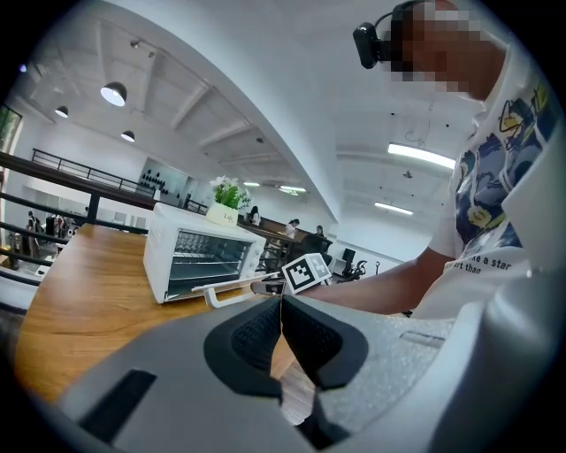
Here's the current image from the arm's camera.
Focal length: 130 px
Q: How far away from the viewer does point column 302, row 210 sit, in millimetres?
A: 5728 mm
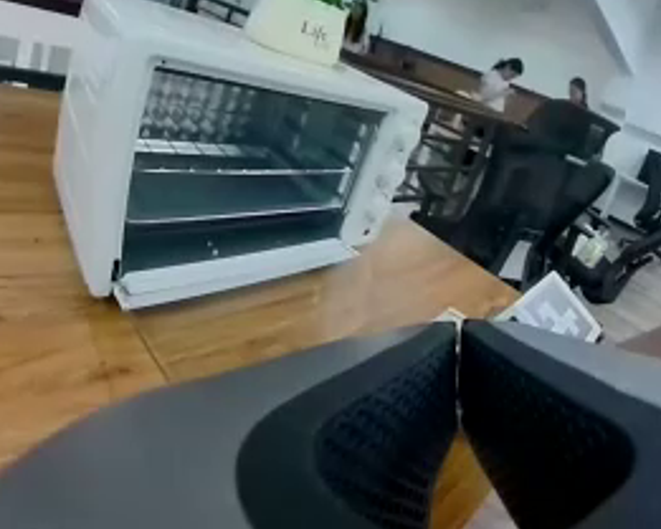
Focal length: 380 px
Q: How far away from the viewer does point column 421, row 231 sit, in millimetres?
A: 841 mm
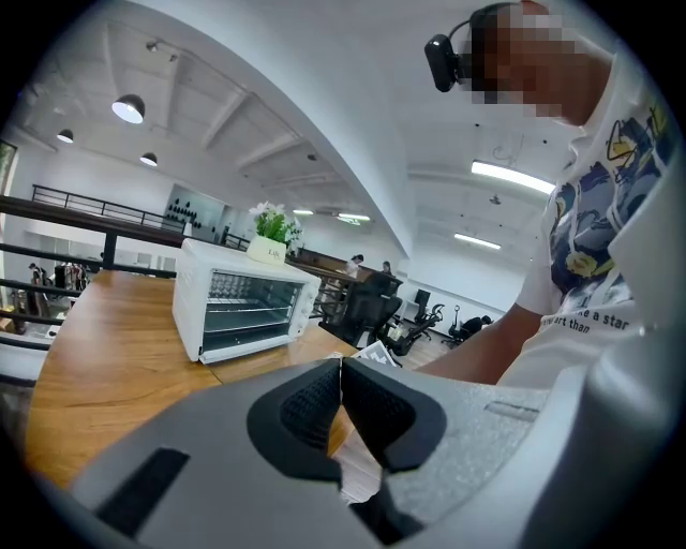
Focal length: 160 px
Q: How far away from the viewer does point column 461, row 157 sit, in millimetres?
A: 2086 mm
